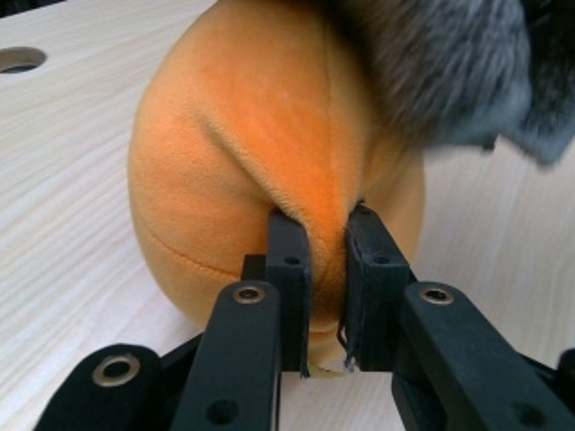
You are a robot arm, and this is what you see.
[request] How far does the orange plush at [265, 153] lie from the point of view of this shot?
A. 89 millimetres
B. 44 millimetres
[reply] A
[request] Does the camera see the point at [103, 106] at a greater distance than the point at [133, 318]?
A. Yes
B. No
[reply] A
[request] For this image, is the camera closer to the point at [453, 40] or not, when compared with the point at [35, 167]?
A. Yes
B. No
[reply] A
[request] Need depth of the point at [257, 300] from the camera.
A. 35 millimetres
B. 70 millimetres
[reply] B
